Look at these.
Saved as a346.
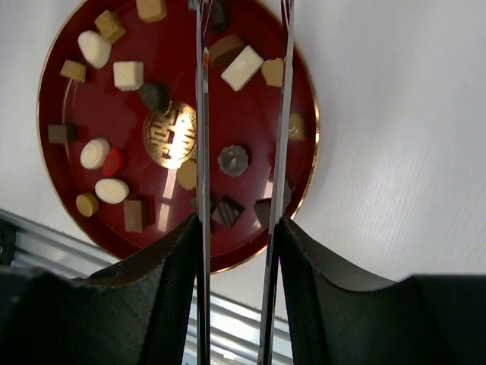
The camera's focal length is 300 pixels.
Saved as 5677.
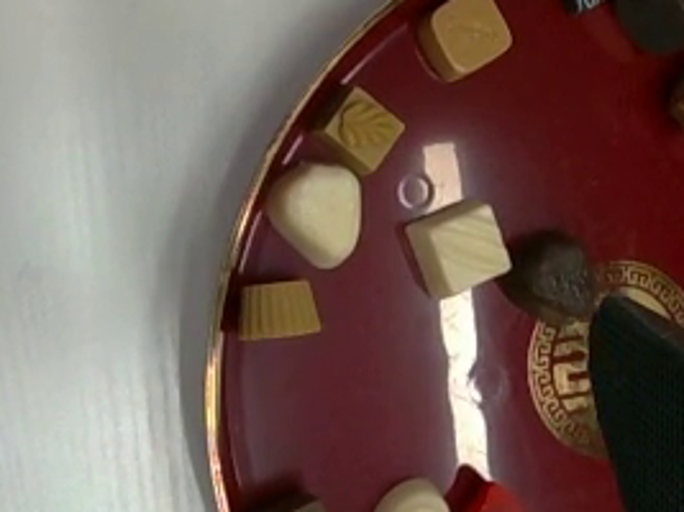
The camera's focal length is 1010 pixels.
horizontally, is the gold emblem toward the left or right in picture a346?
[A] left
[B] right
[A] left
